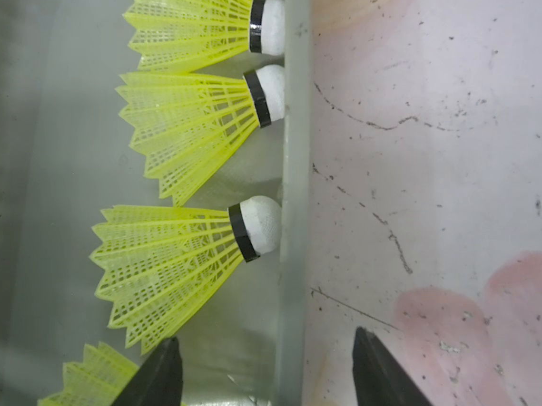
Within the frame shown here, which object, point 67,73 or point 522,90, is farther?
point 67,73

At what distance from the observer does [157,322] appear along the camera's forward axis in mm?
139

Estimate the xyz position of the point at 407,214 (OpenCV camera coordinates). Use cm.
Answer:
(6.3, 0.4, 15.1)

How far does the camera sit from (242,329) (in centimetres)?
16.9

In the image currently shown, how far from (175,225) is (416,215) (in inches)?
4.30

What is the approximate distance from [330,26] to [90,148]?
0.169 m

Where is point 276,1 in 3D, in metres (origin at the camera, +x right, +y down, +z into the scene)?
(0.003, -0.092, 0.149)

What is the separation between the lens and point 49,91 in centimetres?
22.6

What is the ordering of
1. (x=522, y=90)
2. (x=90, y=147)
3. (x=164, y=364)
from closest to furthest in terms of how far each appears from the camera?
1. (x=164, y=364)
2. (x=522, y=90)
3. (x=90, y=147)

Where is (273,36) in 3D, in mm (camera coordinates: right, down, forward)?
(1, -78, 153)

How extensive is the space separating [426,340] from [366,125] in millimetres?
95

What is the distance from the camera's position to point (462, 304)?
0.467 feet

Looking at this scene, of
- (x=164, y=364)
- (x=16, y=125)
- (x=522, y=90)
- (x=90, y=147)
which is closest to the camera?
(x=164, y=364)

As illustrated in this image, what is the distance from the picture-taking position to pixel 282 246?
10.3 cm

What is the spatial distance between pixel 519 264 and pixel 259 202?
11.1 centimetres

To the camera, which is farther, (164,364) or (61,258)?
(61,258)

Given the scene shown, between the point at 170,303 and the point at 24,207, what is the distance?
0.532 feet

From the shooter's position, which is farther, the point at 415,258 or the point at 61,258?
the point at 61,258

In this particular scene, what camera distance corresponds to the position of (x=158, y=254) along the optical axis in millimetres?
135

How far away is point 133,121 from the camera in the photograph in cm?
13.0

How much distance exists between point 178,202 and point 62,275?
0.377 feet

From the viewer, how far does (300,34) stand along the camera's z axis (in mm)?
106

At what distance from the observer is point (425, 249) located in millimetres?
148
